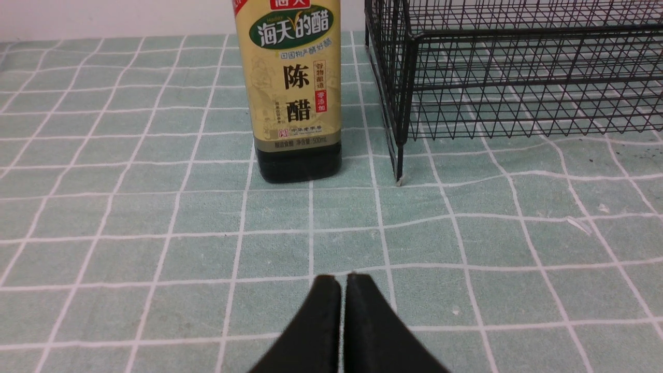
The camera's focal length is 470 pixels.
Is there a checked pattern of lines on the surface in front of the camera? Yes, the surface has a grid of pale lines.
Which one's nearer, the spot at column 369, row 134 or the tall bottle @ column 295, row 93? the tall bottle @ column 295, row 93
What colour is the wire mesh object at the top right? Black
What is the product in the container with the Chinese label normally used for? Seasoning food
